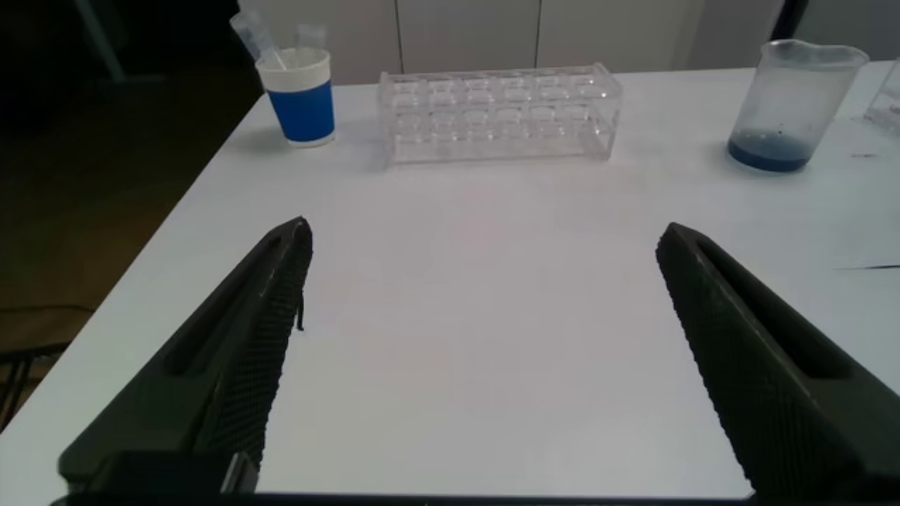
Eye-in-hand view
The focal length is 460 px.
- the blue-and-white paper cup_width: 64 millimeters.
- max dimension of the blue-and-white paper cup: 107 millimeters.
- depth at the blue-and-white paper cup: 469 millimeters.
